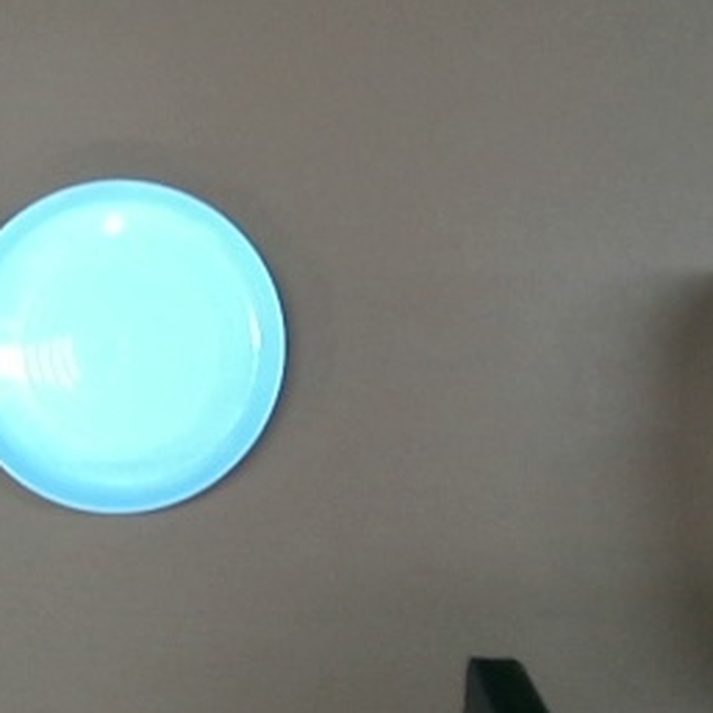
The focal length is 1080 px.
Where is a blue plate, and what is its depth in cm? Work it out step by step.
Position in the image: (115, 325)
Endpoints: (119, 181), (119, 511)
Size in pixels = 511 - 181 = 330 px
Physical size ≈ 18.6 cm
Distance = focal length * physical size / size in pixels = 1080 * 18.6 / 330 = 60.9 cm
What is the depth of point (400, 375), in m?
0.624
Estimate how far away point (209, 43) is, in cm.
64.5
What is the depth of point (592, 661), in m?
0.608
